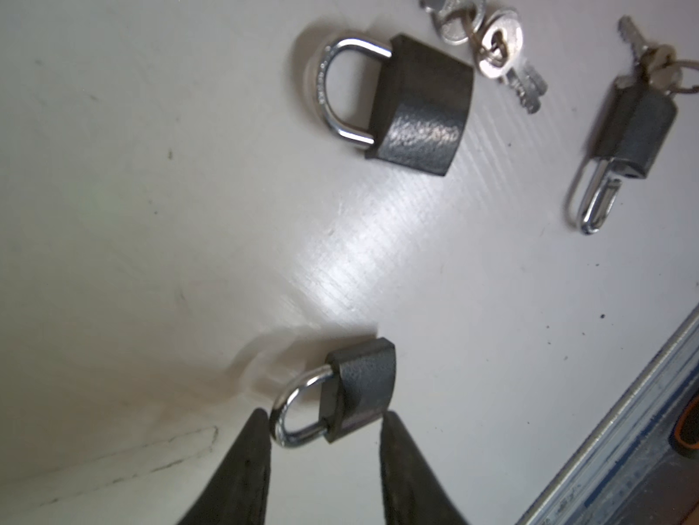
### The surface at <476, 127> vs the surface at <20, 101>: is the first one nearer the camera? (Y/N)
N

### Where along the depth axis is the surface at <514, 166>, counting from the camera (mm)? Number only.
126

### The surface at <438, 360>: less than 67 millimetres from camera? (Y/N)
N

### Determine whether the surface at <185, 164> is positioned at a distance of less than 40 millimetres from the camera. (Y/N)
N

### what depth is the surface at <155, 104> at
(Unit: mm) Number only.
70

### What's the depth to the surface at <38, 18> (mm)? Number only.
58

